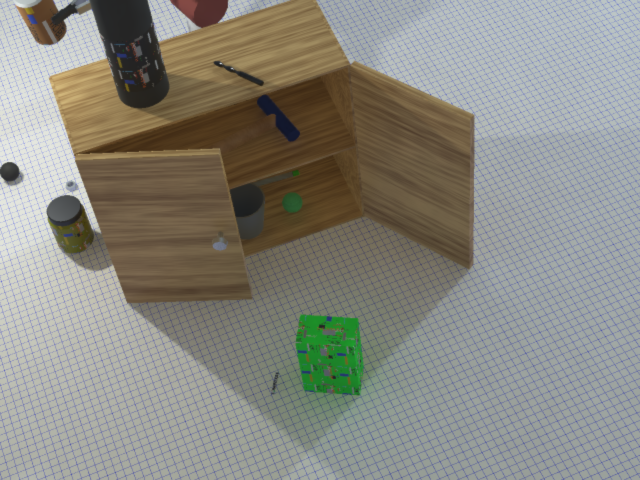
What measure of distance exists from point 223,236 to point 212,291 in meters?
0.17

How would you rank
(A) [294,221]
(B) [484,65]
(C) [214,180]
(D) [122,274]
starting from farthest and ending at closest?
(B) [484,65] → (A) [294,221] → (D) [122,274] → (C) [214,180]

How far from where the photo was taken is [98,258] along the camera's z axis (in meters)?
2.54

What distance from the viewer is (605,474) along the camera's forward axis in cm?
217.1

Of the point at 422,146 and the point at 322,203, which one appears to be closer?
the point at 422,146

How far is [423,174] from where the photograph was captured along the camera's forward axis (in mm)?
2306

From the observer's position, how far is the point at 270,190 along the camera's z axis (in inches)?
102.16

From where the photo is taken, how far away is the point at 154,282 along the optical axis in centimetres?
240.6

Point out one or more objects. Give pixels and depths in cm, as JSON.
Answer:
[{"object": "jar", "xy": [70, 224], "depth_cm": 247.8}]

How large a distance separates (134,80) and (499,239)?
775 millimetres

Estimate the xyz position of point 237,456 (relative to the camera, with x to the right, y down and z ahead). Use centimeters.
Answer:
(-14.2, 37.3, 225.2)

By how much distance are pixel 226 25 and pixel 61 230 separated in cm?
52.2

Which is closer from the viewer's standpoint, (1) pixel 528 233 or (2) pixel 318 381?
(2) pixel 318 381

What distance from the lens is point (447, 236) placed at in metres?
2.40

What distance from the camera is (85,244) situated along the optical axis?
2536 mm

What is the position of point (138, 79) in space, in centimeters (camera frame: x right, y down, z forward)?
(-29.7, -26.2, 213.5)

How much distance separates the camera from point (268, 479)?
7.285 feet

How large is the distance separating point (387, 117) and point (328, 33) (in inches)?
7.00
